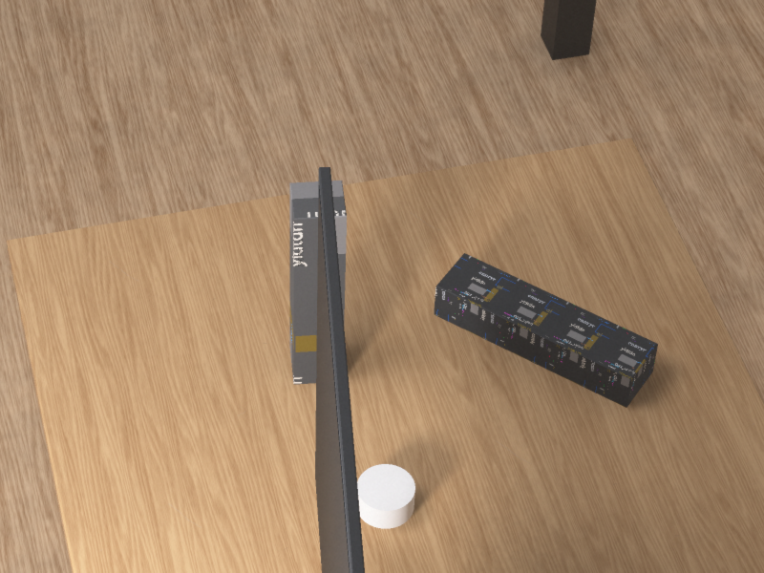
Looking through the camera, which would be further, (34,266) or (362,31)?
(362,31)

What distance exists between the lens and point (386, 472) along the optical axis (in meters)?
1.779

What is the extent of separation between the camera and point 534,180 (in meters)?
2.056

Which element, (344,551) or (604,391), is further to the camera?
(604,391)

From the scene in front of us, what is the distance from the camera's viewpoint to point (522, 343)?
6.195 ft

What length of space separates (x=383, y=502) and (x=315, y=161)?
156.9 cm

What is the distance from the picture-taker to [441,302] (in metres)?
1.915

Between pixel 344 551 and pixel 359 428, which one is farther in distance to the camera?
pixel 359 428

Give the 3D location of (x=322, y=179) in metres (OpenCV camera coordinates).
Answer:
(-0.040, -0.072, 1.439)

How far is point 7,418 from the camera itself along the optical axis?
2.917 metres

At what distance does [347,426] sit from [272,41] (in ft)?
7.319

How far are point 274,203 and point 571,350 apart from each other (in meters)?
0.341

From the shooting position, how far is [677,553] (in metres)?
1.762

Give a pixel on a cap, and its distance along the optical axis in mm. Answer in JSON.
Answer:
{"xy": [386, 496], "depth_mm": 1762}

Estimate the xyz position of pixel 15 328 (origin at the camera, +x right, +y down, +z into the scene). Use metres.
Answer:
(-0.519, 0.059, 3.029)

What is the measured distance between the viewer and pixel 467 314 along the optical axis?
190.6 cm

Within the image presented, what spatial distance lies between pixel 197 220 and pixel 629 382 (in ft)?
1.460

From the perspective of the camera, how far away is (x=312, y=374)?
73.43 inches
